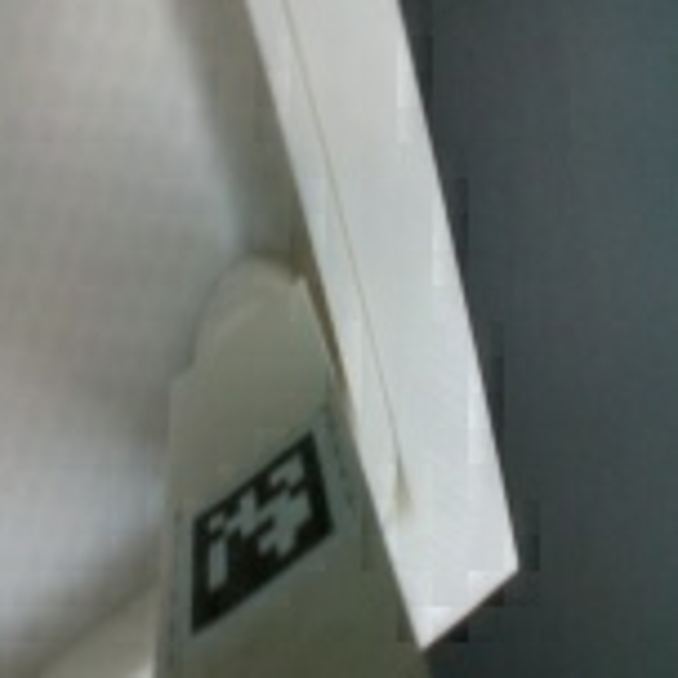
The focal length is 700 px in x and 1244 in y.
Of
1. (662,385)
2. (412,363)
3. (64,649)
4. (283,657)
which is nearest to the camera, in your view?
(283,657)

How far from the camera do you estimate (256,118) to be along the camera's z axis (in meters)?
0.17

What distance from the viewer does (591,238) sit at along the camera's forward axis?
7.51 inches

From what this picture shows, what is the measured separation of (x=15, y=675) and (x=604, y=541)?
6.40 inches

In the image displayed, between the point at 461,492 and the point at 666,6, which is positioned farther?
the point at 666,6

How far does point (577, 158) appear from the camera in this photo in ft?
0.61

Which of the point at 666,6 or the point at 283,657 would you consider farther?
the point at 666,6

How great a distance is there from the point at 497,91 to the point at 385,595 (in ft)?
0.39

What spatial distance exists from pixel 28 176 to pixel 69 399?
3.2 cm

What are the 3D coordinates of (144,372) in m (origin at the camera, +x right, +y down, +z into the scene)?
(-0.048, 0.005, 0.173)

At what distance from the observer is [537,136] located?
0.18 metres

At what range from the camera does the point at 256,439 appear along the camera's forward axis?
11.3cm

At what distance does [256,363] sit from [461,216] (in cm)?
7.2

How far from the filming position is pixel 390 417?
157mm

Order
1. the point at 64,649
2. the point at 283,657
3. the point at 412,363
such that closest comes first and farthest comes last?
the point at 283,657
the point at 412,363
the point at 64,649

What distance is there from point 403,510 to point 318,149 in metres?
0.05

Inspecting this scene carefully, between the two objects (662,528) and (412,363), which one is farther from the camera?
(662,528)

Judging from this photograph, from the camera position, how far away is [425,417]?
159 millimetres

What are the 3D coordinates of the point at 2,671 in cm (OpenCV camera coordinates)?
(-8.7, 4.9, 17.7)

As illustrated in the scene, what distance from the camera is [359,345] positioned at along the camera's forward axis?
0.15 metres

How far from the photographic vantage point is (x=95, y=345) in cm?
17.0

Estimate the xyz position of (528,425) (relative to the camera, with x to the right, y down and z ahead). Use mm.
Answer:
(52, 13, 196)
